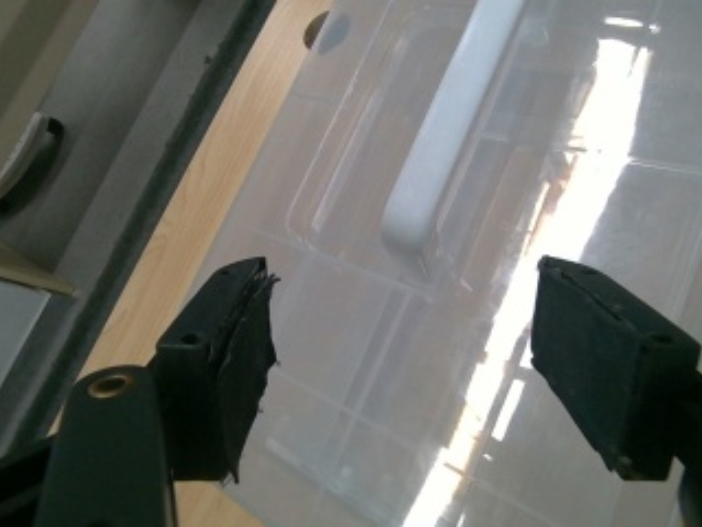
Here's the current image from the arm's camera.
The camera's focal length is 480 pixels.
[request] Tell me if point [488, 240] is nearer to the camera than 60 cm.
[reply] yes
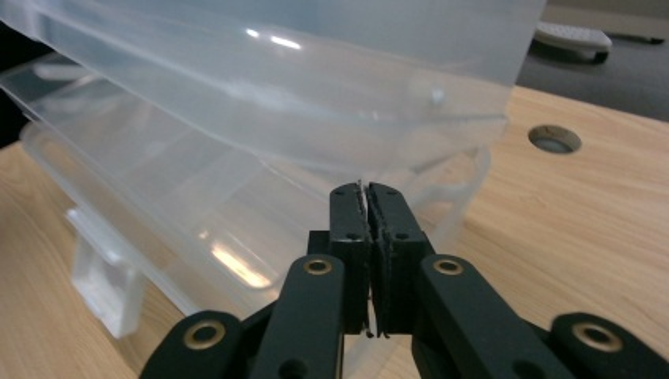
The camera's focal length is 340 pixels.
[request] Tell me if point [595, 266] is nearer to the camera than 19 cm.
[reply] no
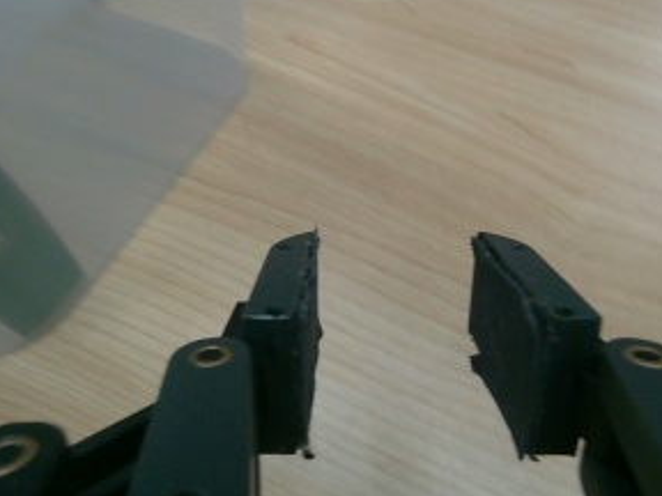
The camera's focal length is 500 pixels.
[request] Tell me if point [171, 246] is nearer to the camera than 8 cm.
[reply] no
